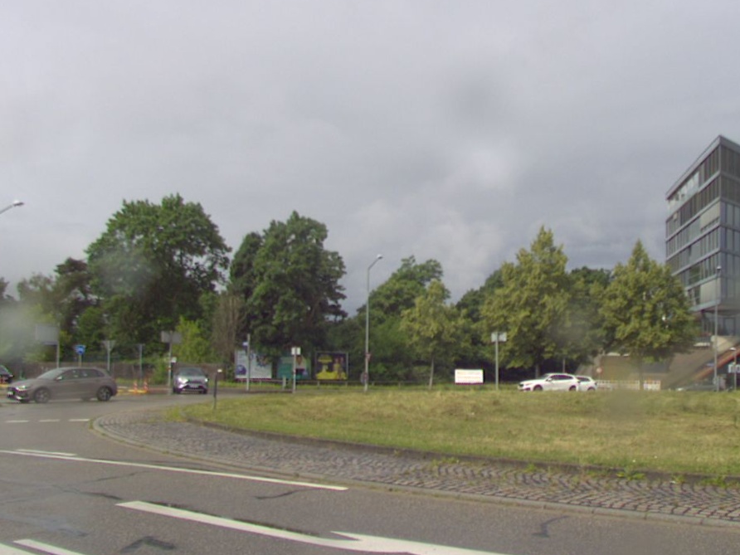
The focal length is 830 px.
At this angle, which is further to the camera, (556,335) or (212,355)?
(212,355)

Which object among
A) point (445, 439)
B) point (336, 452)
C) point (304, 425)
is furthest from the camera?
point (304, 425)

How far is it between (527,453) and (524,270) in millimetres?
56994

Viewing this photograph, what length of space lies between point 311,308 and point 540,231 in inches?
892

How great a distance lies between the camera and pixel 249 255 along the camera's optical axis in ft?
259

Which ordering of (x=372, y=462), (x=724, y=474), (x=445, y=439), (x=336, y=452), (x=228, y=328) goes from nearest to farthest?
(x=724, y=474)
(x=372, y=462)
(x=336, y=452)
(x=445, y=439)
(x=228, y=328)

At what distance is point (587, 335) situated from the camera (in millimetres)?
67368

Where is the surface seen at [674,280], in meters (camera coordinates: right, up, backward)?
(25.05, -0.28, -66.93)

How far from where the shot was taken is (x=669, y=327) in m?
66.5

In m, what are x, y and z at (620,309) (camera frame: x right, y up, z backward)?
(20.31, -2.46, -66.02)

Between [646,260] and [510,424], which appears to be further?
[646,260]

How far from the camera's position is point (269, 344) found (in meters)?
75.4

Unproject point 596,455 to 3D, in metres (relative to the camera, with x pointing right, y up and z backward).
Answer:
(3.18, -2.42, -11.34)

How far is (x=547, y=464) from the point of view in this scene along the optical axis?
10264mm

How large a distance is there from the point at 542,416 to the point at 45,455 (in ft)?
36.6

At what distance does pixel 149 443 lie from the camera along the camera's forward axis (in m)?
14.7

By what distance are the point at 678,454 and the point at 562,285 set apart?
190 ft

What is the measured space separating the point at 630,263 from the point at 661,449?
198 feet

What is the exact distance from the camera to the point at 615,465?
9988 millimetres

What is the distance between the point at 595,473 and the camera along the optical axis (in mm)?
9716

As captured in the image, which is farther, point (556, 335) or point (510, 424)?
point (556, 335)

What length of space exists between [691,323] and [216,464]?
6094cm

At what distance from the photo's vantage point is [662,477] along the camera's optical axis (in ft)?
30.4
